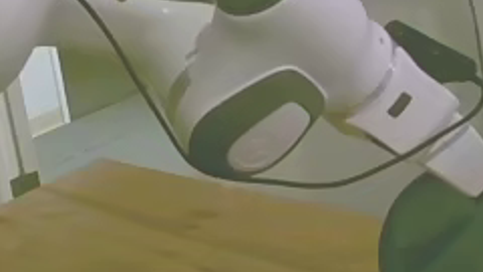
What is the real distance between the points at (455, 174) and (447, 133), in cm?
3.4
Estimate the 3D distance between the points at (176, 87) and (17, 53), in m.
0.161
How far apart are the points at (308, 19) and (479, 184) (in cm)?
21.1
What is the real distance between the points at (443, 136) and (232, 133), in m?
0.172
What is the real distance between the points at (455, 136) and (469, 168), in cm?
3.2
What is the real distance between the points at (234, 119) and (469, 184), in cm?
20.8
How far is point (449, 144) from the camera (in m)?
0.616
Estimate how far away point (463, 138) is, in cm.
61.7
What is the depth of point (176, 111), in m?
0.605
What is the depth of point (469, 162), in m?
0.625
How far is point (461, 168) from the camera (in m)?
0.624
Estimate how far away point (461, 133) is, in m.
0.616
